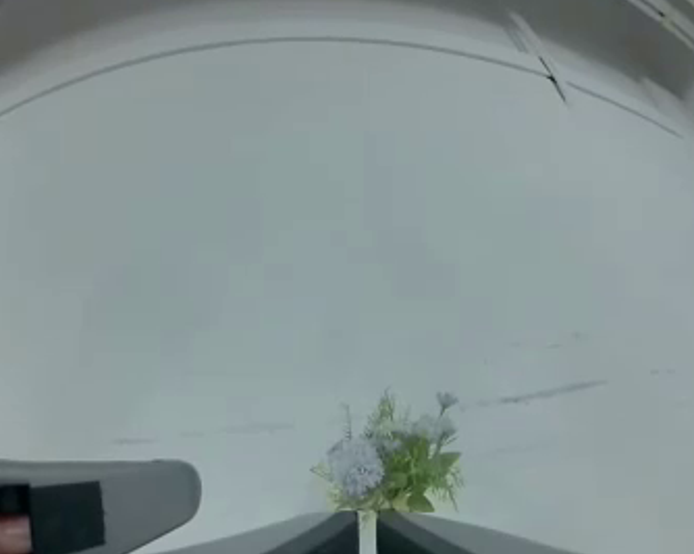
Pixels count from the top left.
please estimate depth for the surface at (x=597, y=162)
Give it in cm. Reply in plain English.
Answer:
The distance between the lens and the surface at (x=597, y=162) is 80.3 centimeters.
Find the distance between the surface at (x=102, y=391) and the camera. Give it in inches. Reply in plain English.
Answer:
Measured from the camera, the surface at (x=102, y=391) is 17.2 inches away.
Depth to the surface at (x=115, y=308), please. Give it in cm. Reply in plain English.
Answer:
The camera sees the surface at (x=115, y=308) at a depth of 49.6 centimeters.
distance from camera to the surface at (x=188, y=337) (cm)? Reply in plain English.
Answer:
The camera sees the surface at (x=188, y=337) at a depth of 48.8 centimeters.
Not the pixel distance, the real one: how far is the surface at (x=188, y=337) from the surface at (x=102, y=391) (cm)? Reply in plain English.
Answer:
In the real scene, the surface at (x=188, y=337) and the surface at (x=102, y=391) are separated by 18.1 centimeters, point to point.
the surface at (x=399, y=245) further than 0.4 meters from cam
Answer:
yes
